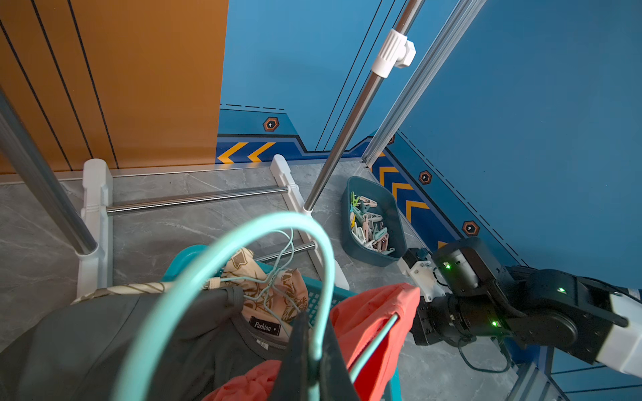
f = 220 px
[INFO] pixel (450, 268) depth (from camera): 33.0 centimetres
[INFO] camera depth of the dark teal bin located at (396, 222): 64.4 centimetres
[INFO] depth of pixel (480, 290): 30.9 centimetres
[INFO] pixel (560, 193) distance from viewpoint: 50.4 centimetres
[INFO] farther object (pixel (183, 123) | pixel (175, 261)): pixel (183, 123)
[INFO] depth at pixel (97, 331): 22.0 centimetres
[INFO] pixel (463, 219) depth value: 67.5 centimetres
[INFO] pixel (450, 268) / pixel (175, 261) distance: 39.4 centimetres
